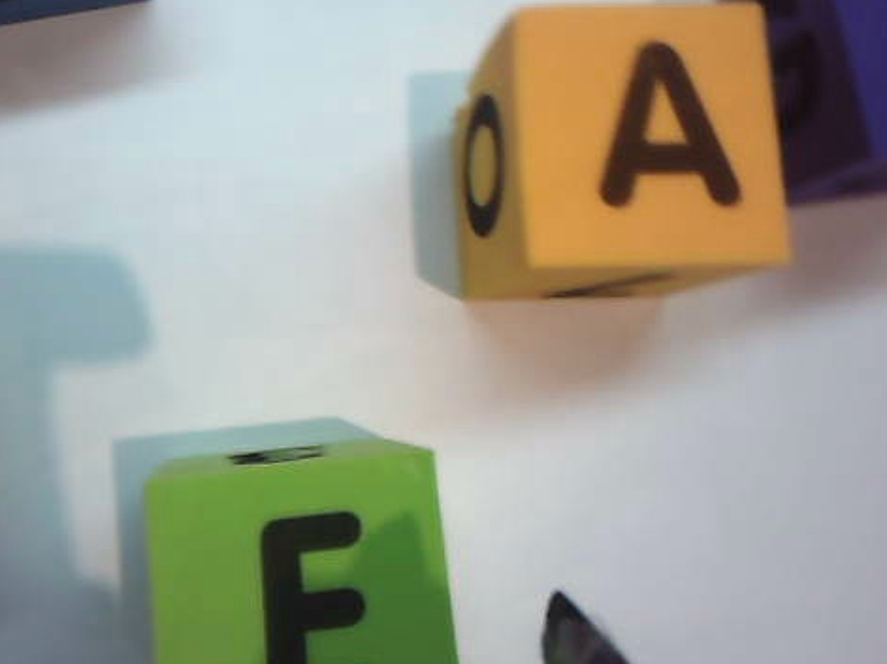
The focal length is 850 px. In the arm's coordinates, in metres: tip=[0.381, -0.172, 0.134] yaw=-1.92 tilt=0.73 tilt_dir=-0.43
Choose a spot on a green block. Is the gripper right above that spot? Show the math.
Green block: pixel (296, 559)
Where the gripper would land: (260, 574)
Offset right in the image ≈ 0.007 m
Offset up in the image ≈ 0.002 m
Image right, in the arm's axes = (cos(yaw), sin(yaw)) = (cos(-1.92), sin(-1.92)) = (-0.342, -0.940)
Image up, in the arm's axes = (-sin(yaw), cos(yaw)) = (0.940, -0.342)
Move = offset right × image right + offset up × image up = 0.007 × (-0.342, -0.940) + 0.002 × (0.940, -0.342) = (-0.001, -0.007) m
New position = tip + move = (0.381, -0.172) + (-0.001, -0.007) = (0.380, -0.179) m
Length of the move = √((-0.001)² + (-0.007)²) = 0.007 m
Lined up (within 0.02 m)? 0.007 < 0.02, so yes
